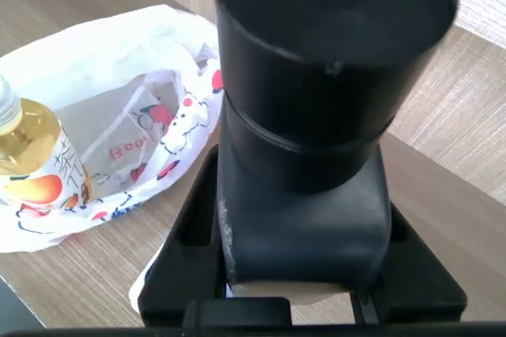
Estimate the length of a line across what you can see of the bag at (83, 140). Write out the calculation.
True size ~ 19.9 cm
Opposite edges: (44, 39), (114, 218)
Size in pixels = sqrt((114 - 44)**2 + (218 - 39)**2) = 192 px
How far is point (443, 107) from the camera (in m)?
0.408
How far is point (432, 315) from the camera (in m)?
0.069
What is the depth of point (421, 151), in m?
0.467
